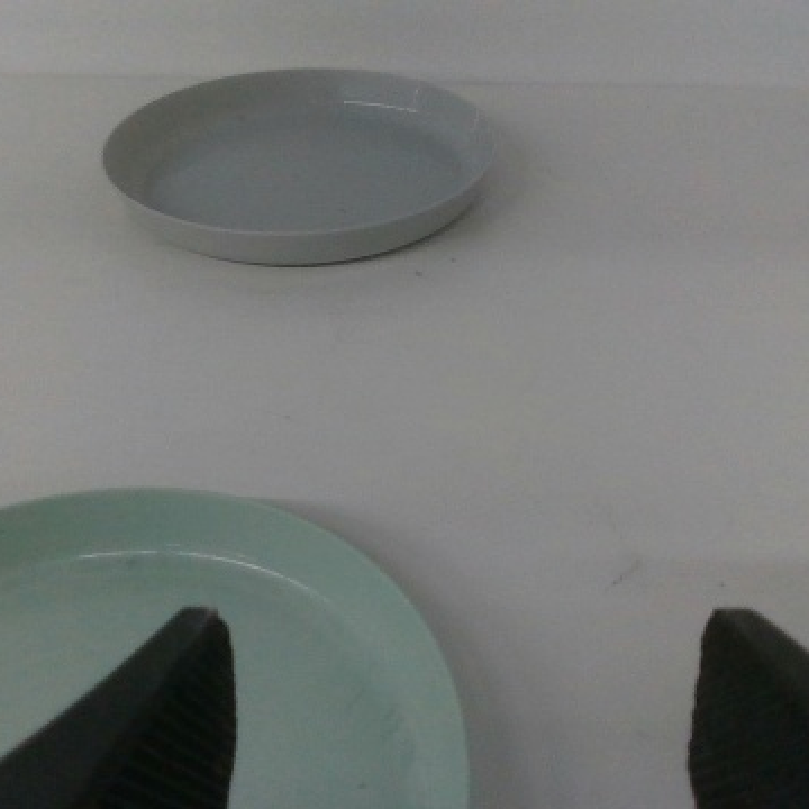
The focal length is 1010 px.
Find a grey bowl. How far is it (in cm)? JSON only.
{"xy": [297, 165], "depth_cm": 51.7}
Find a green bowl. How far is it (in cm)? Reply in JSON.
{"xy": [34, 652], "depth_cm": 27.2}
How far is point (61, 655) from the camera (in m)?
0.271
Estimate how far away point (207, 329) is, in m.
0.397
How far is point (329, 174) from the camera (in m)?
0.506
